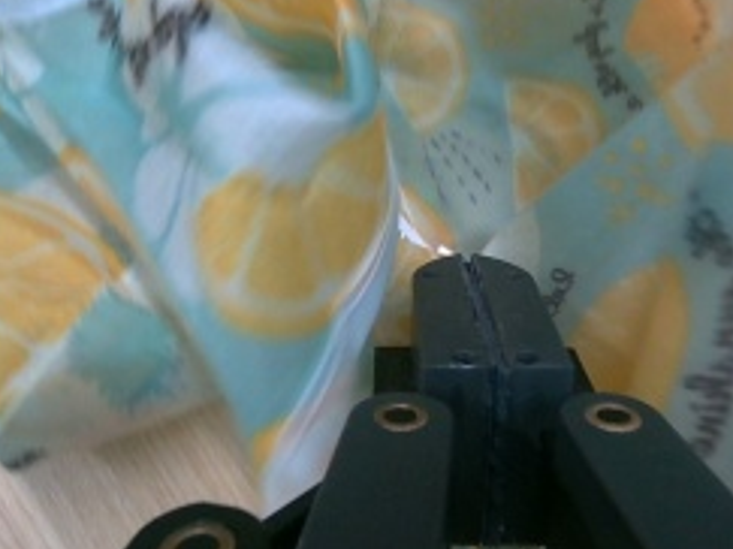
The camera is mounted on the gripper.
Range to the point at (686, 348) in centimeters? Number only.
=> 9.4
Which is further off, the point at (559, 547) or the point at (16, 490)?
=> point at (16, 490)
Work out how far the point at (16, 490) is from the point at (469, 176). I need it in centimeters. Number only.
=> 10.5
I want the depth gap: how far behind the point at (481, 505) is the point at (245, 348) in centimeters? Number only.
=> 2.7
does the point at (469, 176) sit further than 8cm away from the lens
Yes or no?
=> yes
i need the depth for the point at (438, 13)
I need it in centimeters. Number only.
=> 14.3
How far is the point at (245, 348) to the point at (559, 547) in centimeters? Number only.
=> 5.7
